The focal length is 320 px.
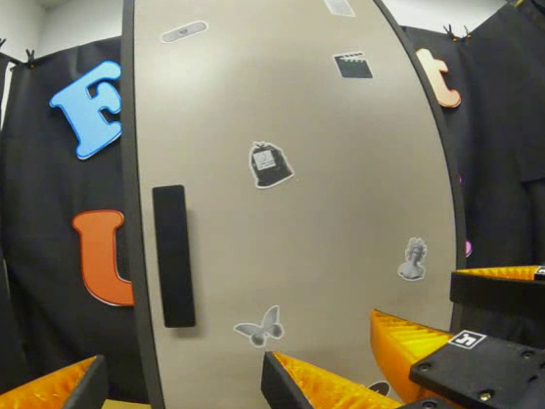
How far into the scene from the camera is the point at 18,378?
1.774ft

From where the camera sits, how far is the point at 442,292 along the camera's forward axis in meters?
0.336

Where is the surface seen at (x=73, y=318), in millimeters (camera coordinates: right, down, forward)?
(-556, 379, 699)

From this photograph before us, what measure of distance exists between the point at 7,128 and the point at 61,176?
301mm

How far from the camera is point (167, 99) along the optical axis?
303 millimetres

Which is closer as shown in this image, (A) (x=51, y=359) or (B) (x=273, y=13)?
(B) (x=273, y=13)

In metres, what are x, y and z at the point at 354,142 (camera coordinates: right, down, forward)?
(0.094, -0.077, 0.332)

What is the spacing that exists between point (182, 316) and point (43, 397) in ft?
0.653

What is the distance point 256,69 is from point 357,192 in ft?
0.618

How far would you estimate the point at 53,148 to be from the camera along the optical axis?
2.460 ft

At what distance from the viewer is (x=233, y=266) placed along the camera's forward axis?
0.961 ft

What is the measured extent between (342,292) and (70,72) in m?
1.064

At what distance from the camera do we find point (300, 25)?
0.344 metres

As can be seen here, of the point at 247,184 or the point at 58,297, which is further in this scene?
the point at 58,297

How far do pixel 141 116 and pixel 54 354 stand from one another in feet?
2.969

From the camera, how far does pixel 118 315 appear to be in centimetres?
72.5

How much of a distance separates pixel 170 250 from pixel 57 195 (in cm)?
70.9

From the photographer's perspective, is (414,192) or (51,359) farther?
(51,359)

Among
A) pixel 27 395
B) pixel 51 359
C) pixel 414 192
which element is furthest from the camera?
pixel 51 359

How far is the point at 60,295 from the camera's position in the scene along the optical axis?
27.49 inches

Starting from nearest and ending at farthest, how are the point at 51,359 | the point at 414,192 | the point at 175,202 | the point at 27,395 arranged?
the point at 27,395 < the point at 175,202 < the point at 414,192 < the point at 51,359

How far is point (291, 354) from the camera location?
293mm

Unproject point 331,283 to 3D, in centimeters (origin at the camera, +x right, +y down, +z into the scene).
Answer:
(6.4, 9.0, 30.9)
